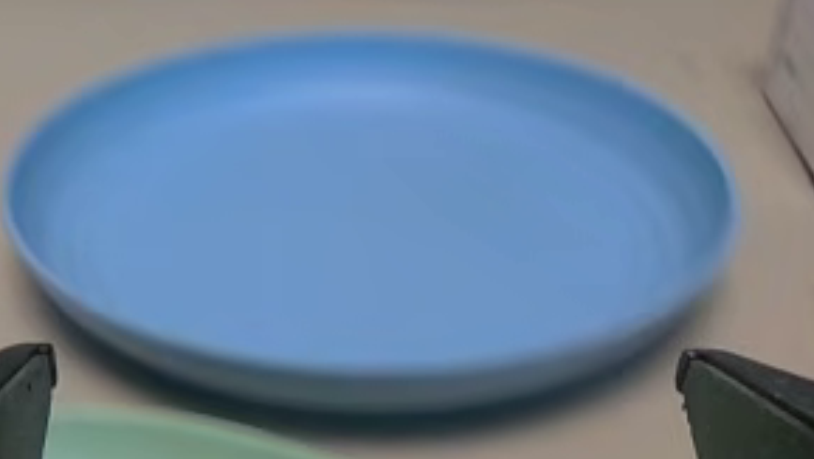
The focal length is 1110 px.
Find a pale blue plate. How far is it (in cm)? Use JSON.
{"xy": [353, 223], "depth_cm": 30.9}
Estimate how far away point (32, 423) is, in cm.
11.2
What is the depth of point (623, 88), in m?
0.329
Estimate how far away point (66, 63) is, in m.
0.441
